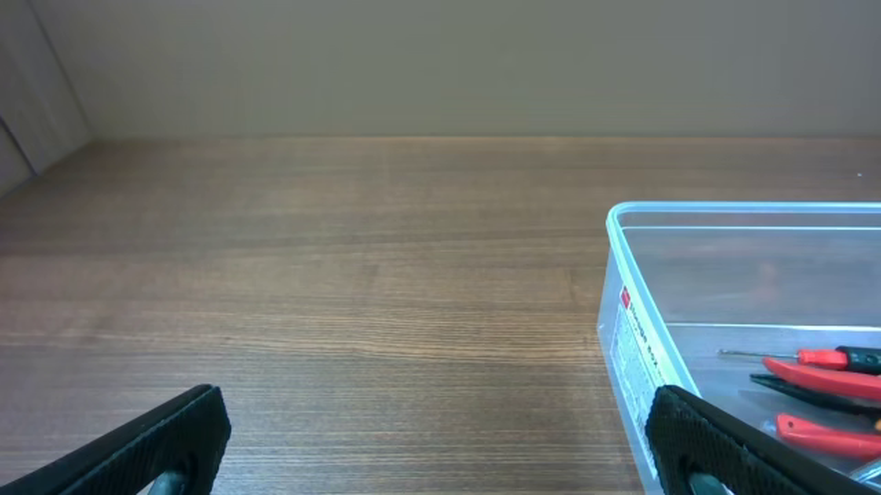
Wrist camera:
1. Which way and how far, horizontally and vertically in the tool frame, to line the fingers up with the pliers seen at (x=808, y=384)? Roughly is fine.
To line the gripper up with the pliers seen at (x=808, y=384) in its own frame, it should move 22 centimeters to the right and 12 centimeters down.
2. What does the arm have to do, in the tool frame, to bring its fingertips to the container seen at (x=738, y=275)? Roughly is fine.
In the gripper frame, the offset from the fingertips to the container seen at (x=738, y=275) is 20 centimeters to the right, 7 centimeters down and 19 centimeters forward.
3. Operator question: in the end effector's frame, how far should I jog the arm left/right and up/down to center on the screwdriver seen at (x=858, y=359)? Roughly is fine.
The sideways and vertical offset from the gripper's axis to the screwdriver seen at (x=858, y=359) is 26 centimeters to the right and 11 centimeters down.
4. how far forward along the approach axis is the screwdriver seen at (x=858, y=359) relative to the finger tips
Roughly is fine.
15 centimeters forward.
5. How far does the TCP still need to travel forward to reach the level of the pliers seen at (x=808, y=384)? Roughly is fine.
Still 13 centimeters.
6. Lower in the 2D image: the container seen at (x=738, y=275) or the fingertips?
The fingertips are lower in the 2D image.
